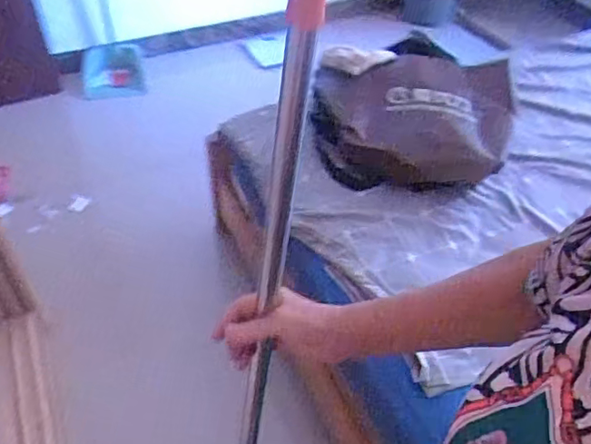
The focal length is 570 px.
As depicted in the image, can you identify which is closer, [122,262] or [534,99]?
[534,99]

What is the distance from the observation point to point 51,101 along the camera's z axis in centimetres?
247.4

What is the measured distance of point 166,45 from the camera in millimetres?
2511

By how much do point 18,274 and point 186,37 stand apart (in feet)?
4.877

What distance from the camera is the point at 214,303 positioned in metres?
2.256

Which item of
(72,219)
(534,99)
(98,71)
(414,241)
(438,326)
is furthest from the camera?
(98,71)

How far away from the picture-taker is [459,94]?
4.361 ft

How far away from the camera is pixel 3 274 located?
1364 mm

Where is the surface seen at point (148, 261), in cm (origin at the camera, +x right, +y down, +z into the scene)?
(-54.9, 14.8, 212.8)

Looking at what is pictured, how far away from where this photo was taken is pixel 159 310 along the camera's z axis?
2.177 meters

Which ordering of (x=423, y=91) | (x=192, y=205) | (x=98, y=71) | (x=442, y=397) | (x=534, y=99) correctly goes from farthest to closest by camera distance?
(x=98, y=71), (x=192, y=205), (x=534, y=99), (x=423, y=91), (x=442, y=397)

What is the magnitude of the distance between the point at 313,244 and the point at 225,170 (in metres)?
0.436

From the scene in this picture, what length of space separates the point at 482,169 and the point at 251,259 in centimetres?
62.6

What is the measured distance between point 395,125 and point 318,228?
307 mm

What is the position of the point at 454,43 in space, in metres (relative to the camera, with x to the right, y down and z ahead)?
(0.757, -0.854, 2.708)

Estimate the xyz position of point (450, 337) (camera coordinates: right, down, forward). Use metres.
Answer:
(0.139, 0.103, 0.520)

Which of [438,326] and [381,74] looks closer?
[438,326]

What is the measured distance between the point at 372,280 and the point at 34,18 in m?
1.931

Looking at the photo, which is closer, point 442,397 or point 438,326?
point 438,326

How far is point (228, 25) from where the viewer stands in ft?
8.523

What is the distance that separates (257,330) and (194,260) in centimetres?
167.9

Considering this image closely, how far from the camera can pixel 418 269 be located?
1149 mm

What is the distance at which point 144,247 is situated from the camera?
6.881 feet
